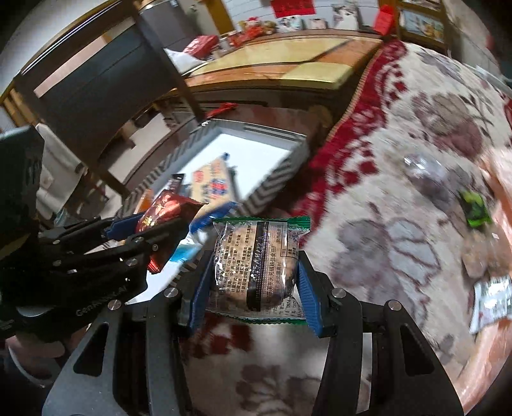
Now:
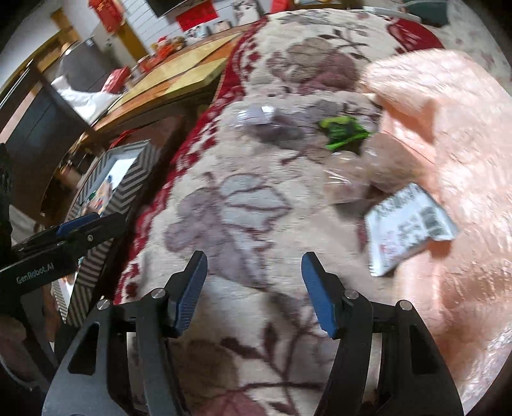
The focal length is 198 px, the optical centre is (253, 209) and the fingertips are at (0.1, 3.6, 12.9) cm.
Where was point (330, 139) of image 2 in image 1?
[470, 215]
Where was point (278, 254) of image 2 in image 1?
[433, 309]
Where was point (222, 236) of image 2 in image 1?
[395, 282]
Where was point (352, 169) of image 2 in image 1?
[482, 251]
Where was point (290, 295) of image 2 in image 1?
[433, 341]
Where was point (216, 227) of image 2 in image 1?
[388, 270]
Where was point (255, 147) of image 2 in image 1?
[416, 196]
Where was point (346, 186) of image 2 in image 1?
[479, 266]
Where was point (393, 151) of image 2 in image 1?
[503, 245]
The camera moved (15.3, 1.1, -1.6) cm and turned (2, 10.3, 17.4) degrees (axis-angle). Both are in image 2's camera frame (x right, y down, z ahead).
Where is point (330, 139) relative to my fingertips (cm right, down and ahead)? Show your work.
Match in image 1: (470, 215)
Lens distortion: too large to triangulate
Depth ≈ 19.0 cm
Right of the camera ≈ 8.2 cm
Down from the camera ≈ -7.5 cm
Offset = (right, down, depth) − fingertips = (8.2, -7.5, 19.0) − (0.1, 3.6, 12.9) = (8.1, -11.1, 6.1) cm
Would closing now pinch that exact spot? no
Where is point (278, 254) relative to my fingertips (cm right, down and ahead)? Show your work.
Match in image 1: (433, 309)
Lens distortion: too large to triangulate
Depth ≈ 15.6 cm
Right of the camera = (x − centre x) × depth ÷ focal length = (278 − 253) × 15.6 ÷ 198 = 2.0 cm
Down from the camera = (y − centre y) × depth ÷ focal length = (254 − 209) × 15.6 ÷ 198 = 3.5 cm
Offset = (right, down, depth) − fingertips = (2.0, 3.5, 15.6) − (0.1, 3.6, 12.9) = (1.9, -0.1, 2.7) cm
Would closing now pinch that exact spot? no
